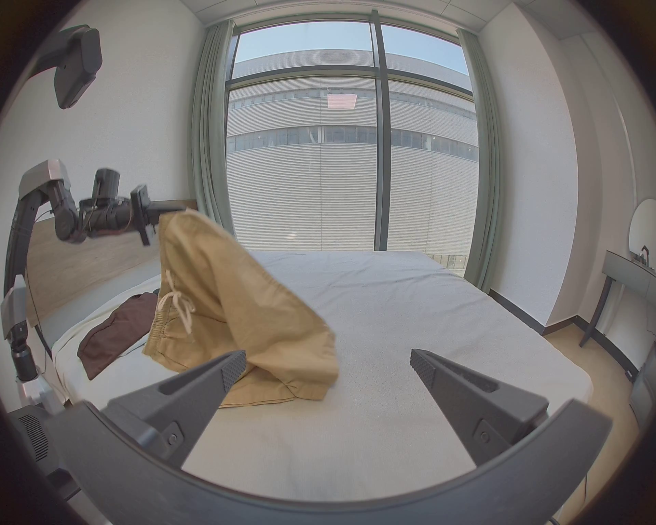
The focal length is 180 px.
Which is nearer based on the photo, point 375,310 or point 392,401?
point 392,401

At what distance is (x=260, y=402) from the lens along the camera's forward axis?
0.948ft

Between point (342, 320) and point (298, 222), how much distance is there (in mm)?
1149

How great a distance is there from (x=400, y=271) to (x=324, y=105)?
1.504 meters

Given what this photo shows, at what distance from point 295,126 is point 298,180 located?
1.615 feet

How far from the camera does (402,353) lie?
0.409 m

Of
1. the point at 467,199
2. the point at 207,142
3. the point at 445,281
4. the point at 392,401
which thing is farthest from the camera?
the point at 467,199

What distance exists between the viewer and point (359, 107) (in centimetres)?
123.2

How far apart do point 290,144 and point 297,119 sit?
9.42 inches

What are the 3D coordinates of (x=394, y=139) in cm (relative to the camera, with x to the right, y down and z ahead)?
(56.0, -101.3, 123.1)

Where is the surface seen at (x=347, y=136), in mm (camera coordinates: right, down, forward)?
(176, -1073, 1317)

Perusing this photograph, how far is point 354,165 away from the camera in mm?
1395

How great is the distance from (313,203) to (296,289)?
945 mm

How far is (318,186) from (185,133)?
132.8 cm

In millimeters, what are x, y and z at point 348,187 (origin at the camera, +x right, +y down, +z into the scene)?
(189, -647, 1451)

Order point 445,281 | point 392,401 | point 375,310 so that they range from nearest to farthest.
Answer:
point 392,401
point 375,310
point 445,281

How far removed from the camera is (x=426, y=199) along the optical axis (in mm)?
1353

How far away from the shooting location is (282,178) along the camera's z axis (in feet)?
4.635

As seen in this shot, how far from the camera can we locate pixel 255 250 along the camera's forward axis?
1583 mm

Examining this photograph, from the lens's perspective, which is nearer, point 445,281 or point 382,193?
point 445,281

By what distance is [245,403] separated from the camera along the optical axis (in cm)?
28.1

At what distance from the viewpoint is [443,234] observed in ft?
4.698

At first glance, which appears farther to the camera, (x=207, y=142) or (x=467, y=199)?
(x=467, y=199)
